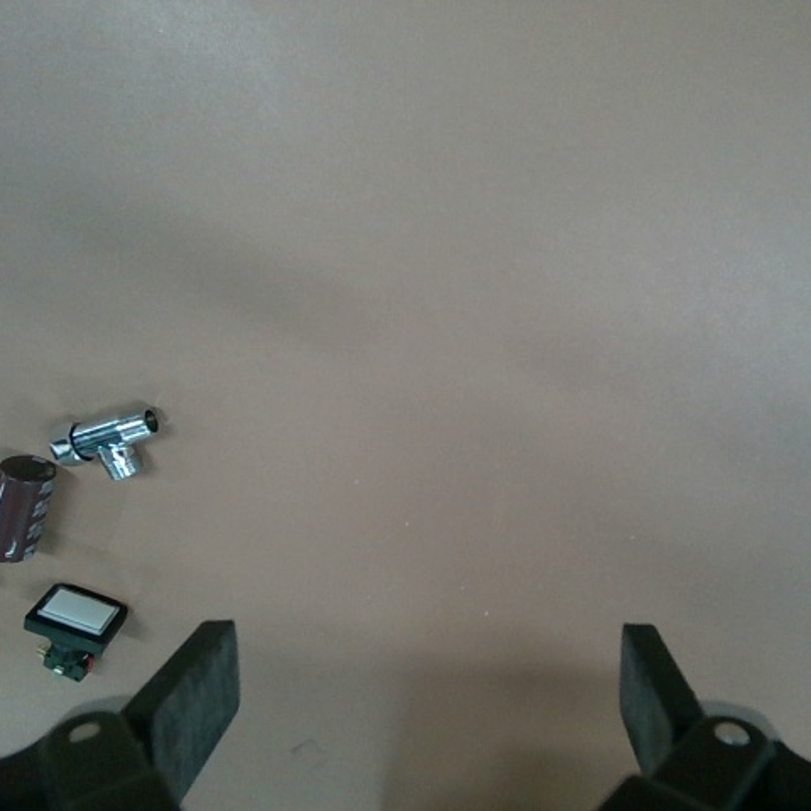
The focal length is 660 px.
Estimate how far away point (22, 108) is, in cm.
34.7
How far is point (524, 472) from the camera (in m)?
0.414
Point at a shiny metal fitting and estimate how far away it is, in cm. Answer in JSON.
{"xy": [112, 441], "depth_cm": 38.4}
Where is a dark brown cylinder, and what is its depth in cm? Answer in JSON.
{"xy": [22, 509], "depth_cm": 39.2}
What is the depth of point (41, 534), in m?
0.416
